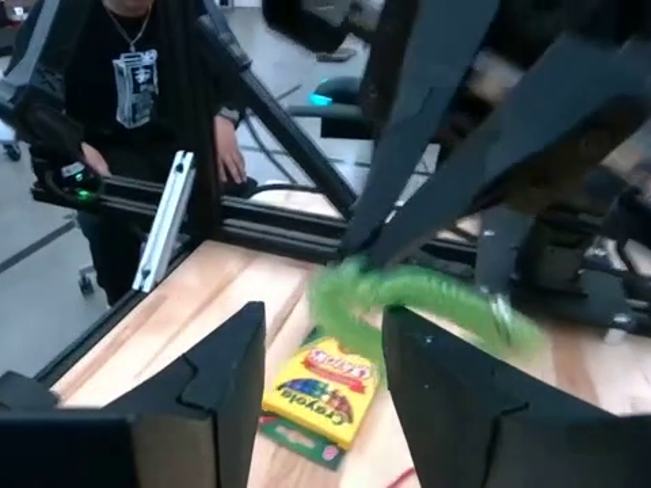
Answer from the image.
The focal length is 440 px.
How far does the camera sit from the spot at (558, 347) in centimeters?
38.9 centimeters.
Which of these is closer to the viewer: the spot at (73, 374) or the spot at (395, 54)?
The spot at (395, 54).
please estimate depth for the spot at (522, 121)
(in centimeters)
11.6 centimeters.
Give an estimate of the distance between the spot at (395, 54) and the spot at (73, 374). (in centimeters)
34.3 centimeters.
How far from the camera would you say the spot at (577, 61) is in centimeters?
11.2 centimeters.
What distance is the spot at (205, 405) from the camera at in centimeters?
5.7 centimeters.
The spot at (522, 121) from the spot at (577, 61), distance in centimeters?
1.8 centimeters.
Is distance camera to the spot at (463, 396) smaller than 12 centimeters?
Yes.
